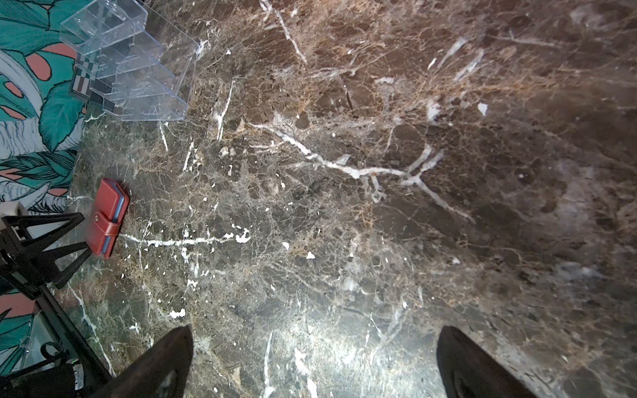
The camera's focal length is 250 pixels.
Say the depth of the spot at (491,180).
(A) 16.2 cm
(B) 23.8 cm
(A) 16.2 cm

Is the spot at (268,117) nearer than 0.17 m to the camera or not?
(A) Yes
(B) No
(B) No

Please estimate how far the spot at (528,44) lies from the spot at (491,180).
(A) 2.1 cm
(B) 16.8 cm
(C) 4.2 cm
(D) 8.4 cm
(D) 8.4 cm

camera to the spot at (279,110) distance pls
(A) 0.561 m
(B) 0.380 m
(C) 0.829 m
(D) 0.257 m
(D) 0.257 m

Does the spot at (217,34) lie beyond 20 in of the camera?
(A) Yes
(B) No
(B) No

